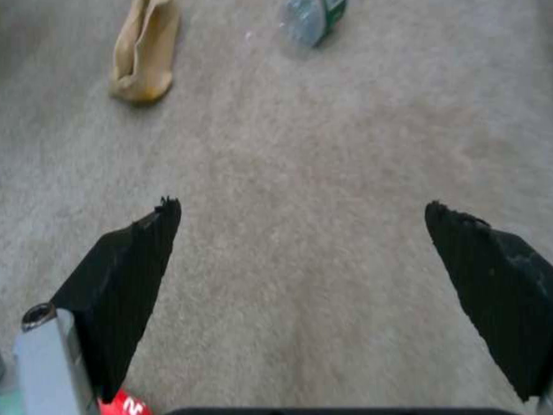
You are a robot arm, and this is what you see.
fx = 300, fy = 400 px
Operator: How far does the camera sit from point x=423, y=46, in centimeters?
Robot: 40.0
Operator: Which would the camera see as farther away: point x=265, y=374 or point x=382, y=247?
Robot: point x=382, y=247
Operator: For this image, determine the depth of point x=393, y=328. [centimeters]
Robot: 24.5
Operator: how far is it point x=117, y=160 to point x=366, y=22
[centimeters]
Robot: 35.4
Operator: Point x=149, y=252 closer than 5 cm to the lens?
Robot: no
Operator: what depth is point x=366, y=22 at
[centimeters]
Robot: 43.2
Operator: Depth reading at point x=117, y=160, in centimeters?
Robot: 34.4
